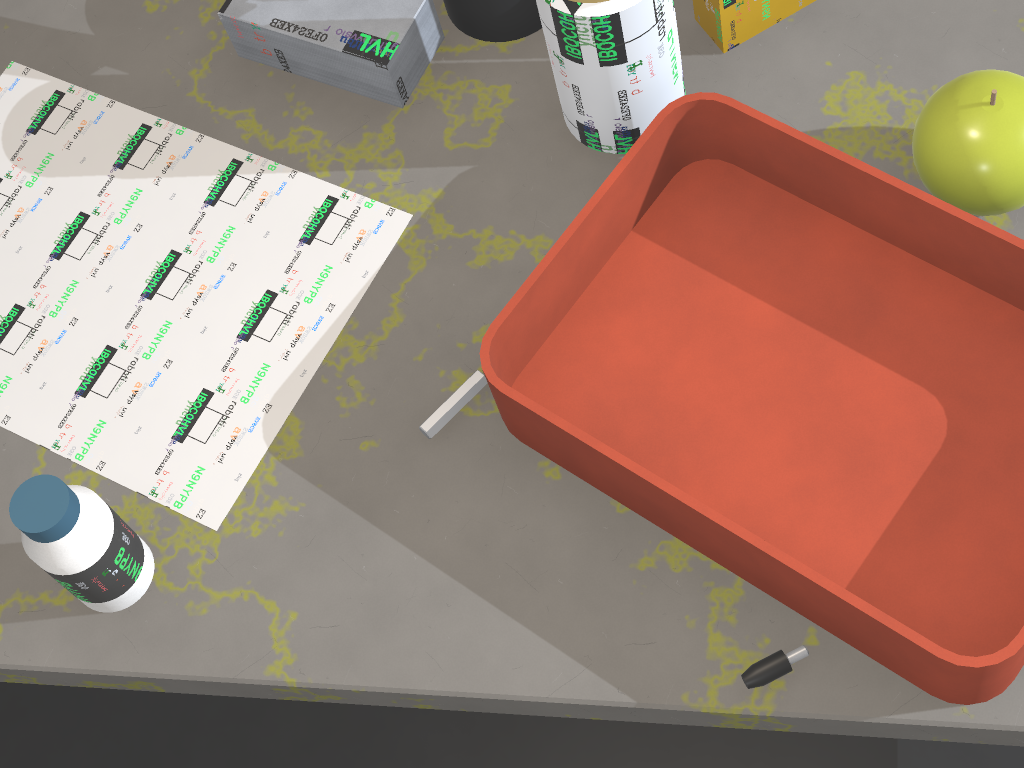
true distance the plug @ 772,667 to the spot at pixel 134,1 = 584 mm
depth at the bin @ 793,384 = 856 mm
the plug @ 772,667 observed depth = 784 mm
less depth (the spot at pixel 983,757 vs the bottle @ 81,543) = the bottle @ 81,543
more remote of the spot at pixel 134,1 and the spot at pixel 151,489 = the spot at pixel 134,1
the bottle @ 81,543 to the bin @ 793,384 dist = 362 mm
range to the spot at pixel 965,354 = 847 mm
range to the spot at pixel 877,645 = 767 mm
